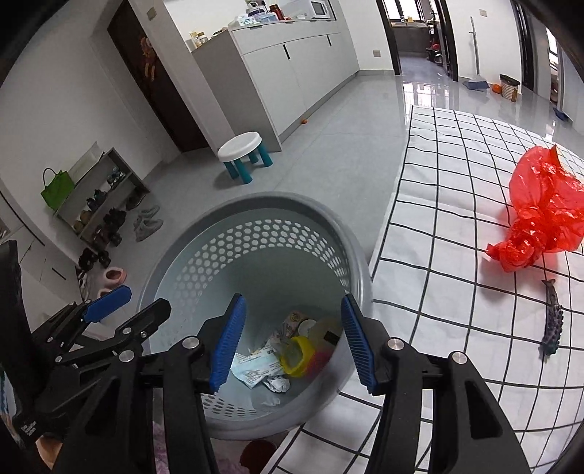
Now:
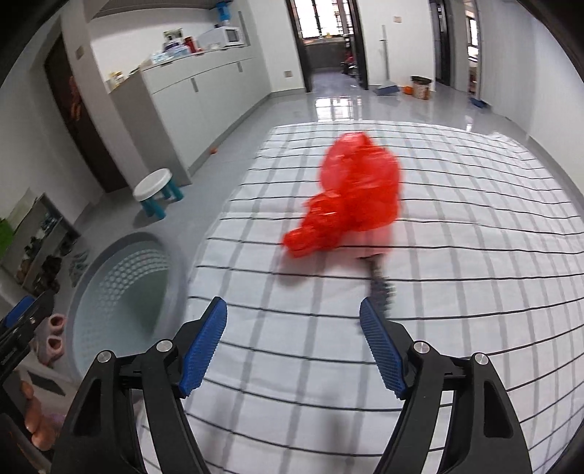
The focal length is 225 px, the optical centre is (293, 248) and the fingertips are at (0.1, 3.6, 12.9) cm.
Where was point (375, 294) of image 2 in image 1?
[555, 321]
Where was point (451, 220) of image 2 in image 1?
out of view
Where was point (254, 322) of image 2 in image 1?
[464, 341]
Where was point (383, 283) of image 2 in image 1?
[559, 311]
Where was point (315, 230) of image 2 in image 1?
[532, 248]
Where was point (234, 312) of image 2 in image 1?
[439, 327]
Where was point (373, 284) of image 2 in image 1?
[552, 310]
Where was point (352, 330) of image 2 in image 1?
[536, 355]
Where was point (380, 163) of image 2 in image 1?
[574, 190]
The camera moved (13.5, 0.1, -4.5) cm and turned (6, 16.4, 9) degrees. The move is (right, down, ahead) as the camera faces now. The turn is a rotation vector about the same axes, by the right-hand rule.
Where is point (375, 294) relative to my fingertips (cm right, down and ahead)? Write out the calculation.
In image 1: (555, 321)
Lens distortion: too large to triangulate
Estimated depth ≈ 18.1 cm
Right of the camera ≈ 7.1 cm
Down from the camera ≈ 3.9 cm
Offset = (right, down, depth) − fingertips = (7.1, 3.9, 18.1) − (0.1, 3.6, 12.9) = (7.0, 0.3, 5.2) cm
Between the fingers? no
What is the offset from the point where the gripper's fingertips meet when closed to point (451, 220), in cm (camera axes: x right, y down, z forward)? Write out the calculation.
In image 1: out of view, so can't triangulate
Estimated depth ≈ 22.0 cm
Right of the camera ≈ 19.1 cm
Down from the camera ≈ -3.4 cm
Offset = (right, down, depth) − fingertips = (19.1, -3.4, 22.0) − (0.1, 3.6, 12.9) = (19.0, -7.0, 9.1) cm
Between the fingers? no
